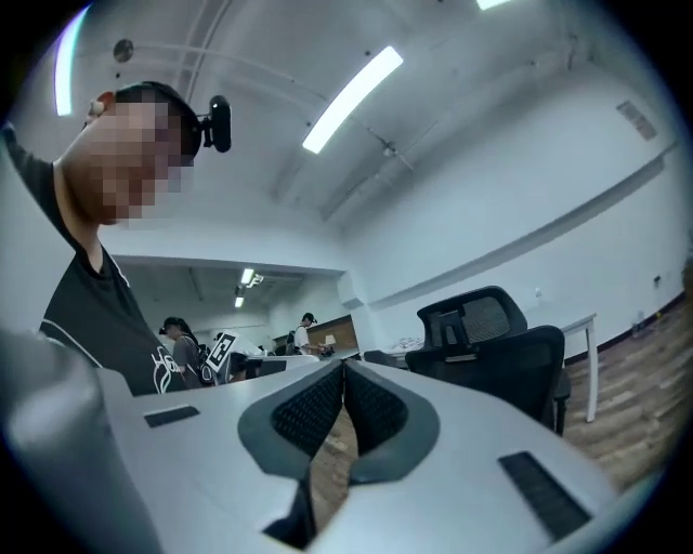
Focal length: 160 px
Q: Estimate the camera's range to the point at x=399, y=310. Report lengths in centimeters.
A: Approximately 245.8 cm.
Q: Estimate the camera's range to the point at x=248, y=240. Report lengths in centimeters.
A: Approximately 199.1 cm.
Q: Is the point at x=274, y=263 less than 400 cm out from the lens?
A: Yes.
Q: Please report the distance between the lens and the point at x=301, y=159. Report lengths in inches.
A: Approximately 75.4 in.
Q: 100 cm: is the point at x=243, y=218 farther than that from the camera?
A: Yes.
